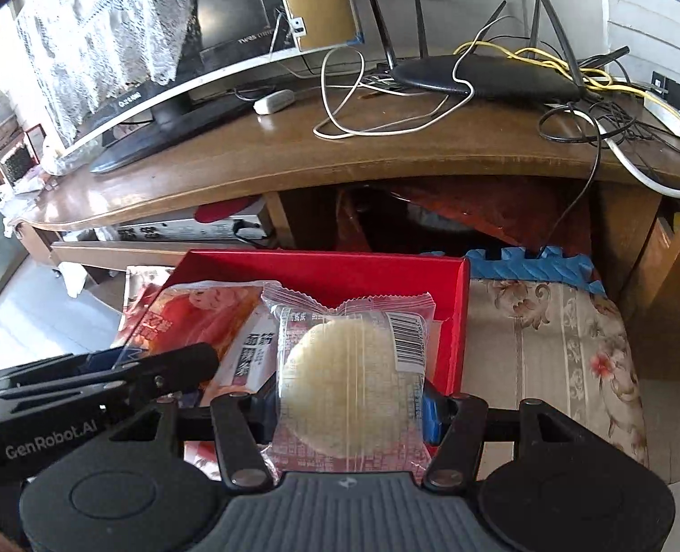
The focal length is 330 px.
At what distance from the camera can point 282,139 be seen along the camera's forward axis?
0.342 meters

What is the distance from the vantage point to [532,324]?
0.847 ft

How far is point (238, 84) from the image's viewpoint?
0.638 m

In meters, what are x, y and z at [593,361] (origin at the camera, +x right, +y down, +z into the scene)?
(0.213, 0.067, 0.216)

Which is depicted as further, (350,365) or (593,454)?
(350,365)

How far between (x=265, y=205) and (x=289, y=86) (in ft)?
1.064

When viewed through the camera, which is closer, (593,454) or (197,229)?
(593,454)

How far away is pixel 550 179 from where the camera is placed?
356 mm

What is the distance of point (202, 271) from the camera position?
0.344 meters

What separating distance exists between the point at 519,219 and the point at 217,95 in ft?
2.087

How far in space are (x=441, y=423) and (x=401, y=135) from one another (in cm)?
25.5

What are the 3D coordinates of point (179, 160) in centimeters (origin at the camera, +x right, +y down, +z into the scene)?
(-21.8, -16.1, 40.2)

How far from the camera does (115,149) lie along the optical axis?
63.2 centimetres

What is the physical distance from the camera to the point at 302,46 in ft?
1.234

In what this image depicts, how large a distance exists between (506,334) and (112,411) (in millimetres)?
279

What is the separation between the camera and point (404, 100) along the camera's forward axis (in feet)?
1.154

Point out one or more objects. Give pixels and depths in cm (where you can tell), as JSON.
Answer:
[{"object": "red box", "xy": [456, 330], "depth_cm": 20.8}, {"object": "floral-cloth table", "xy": [555, 348], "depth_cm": 23.6}, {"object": "router", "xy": [483, 79], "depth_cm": 29.9}, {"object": "clear-wrapped round pale cake", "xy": [348, 375]}]

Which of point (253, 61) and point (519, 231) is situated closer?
point (519, 231)
